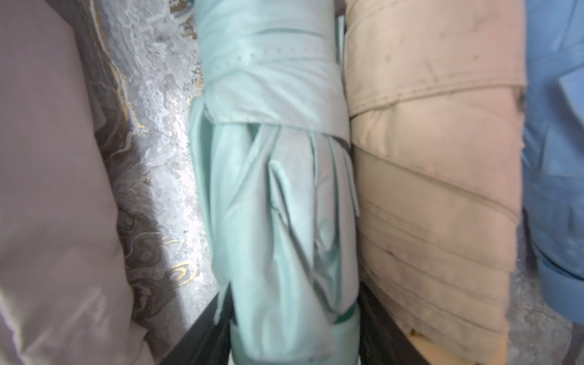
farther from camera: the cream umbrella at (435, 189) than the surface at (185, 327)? no
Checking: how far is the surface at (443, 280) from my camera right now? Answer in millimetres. About 69 millimetres from the camera.
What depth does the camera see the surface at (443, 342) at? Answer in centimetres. The surface at (443, 342) sits about 7.3 centimetres away.
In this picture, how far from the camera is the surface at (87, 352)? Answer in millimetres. The camera is 71 millimetres from the surface at (87, 352).
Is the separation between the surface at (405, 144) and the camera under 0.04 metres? no
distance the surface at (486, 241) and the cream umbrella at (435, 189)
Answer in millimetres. About 22 millimetres apart.
